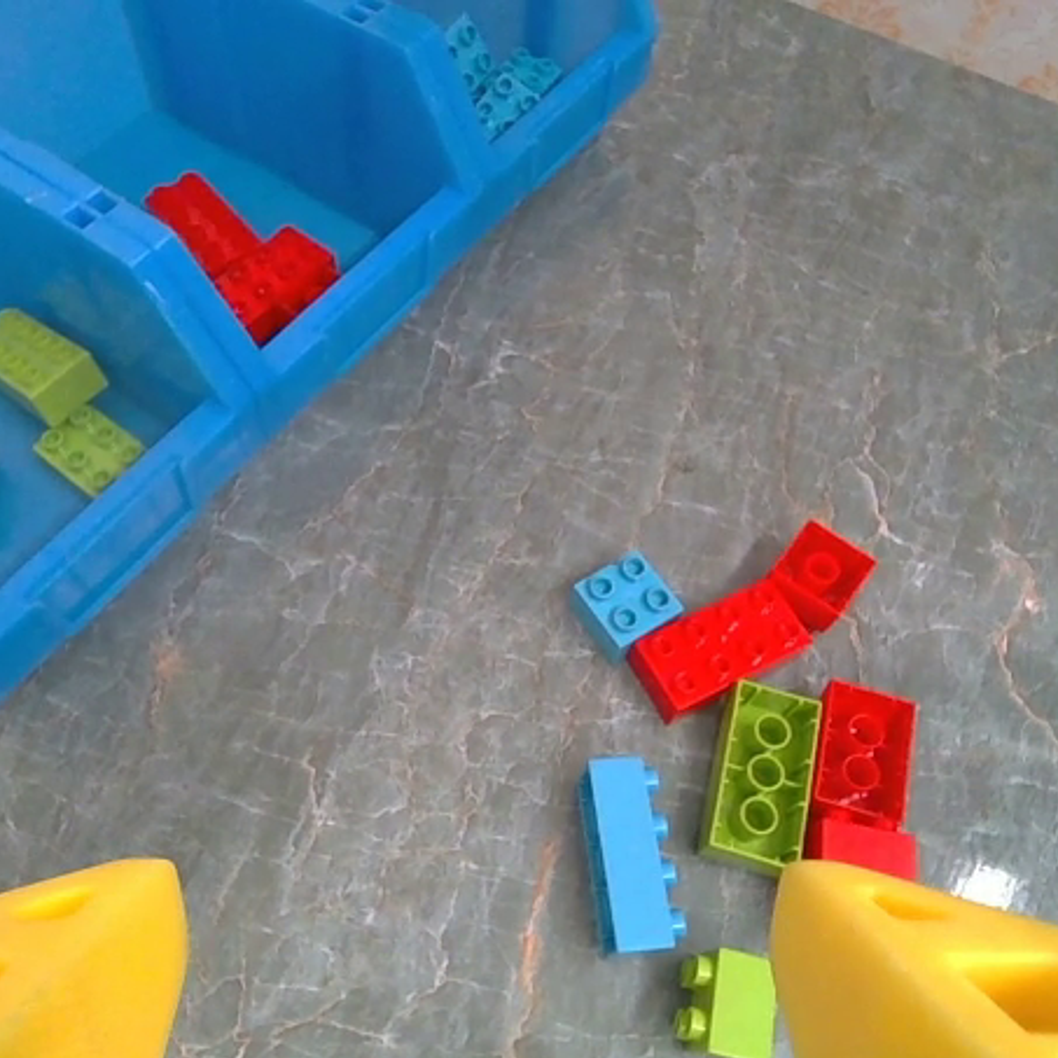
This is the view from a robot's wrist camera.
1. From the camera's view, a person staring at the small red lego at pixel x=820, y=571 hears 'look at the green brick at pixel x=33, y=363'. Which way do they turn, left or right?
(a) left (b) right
a
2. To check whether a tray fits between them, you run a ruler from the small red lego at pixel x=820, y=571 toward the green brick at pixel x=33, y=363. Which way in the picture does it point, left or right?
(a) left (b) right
a
